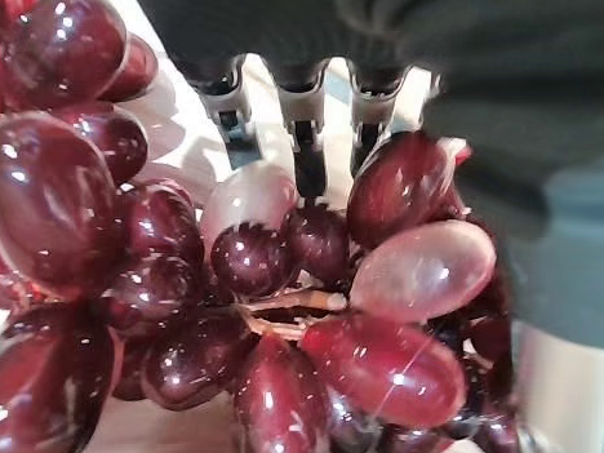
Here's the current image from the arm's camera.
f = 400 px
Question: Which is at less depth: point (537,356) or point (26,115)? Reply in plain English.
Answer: Point (537,356) is closest.

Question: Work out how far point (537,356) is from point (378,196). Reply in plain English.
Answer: It's about 48 millimeters.

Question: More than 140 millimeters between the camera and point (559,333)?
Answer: No

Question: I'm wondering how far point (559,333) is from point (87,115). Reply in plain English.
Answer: Roughly 117 millimeters.

